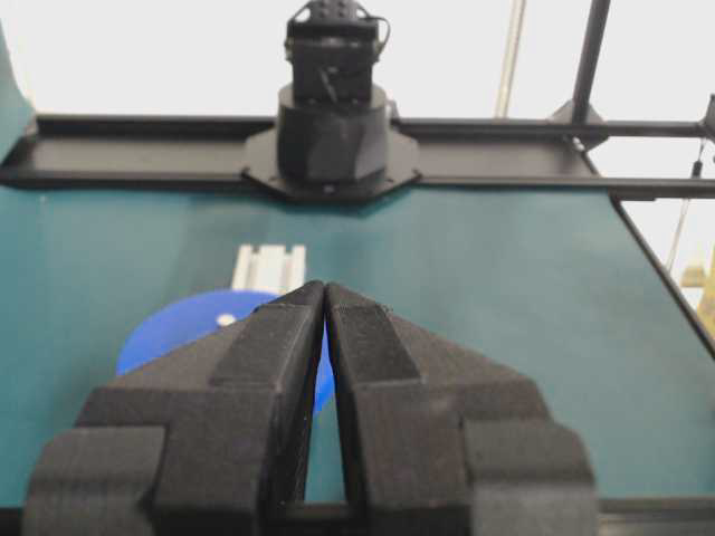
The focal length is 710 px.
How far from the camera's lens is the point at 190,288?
0.659 m

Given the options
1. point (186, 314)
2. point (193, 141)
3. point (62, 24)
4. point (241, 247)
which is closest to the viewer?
point (186, 314)

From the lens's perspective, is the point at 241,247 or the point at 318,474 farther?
the point at 241,247

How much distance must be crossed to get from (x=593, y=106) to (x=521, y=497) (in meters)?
1.089

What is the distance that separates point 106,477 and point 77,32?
1.266 meters

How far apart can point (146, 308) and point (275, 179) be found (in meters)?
0.258

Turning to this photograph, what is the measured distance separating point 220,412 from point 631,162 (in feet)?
3.524

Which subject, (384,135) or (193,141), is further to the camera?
(193,141)

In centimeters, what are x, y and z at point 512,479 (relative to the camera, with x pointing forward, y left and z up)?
(7.6, -1.8, -2.3)

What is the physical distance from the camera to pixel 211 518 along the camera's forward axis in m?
0.078

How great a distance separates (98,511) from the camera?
0.246ft

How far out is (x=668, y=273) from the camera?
0.673m

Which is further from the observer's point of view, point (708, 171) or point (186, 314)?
point (708, 171)

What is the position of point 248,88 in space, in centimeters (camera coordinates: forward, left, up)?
(126.8, 17.1, 31.2)

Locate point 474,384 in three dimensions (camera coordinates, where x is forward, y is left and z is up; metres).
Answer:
(0.094, -0.017, -0.016)

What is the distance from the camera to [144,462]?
0.268 ft

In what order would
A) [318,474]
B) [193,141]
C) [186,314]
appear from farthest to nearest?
[193,141]
[186,314]
[318,474]

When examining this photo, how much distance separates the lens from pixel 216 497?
80 millimetres

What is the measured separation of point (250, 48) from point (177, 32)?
0.126 metres

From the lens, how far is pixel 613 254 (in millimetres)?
722

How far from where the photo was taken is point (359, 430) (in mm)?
92

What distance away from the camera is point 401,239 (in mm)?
742

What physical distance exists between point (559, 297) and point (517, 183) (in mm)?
230
